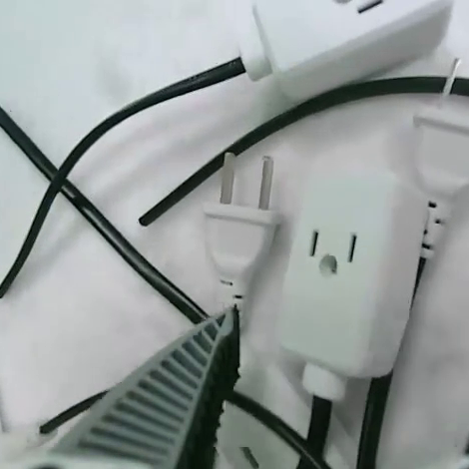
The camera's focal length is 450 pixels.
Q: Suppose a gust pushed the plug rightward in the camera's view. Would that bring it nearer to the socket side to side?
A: Yes.
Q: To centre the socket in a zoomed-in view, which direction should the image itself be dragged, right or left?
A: Left.
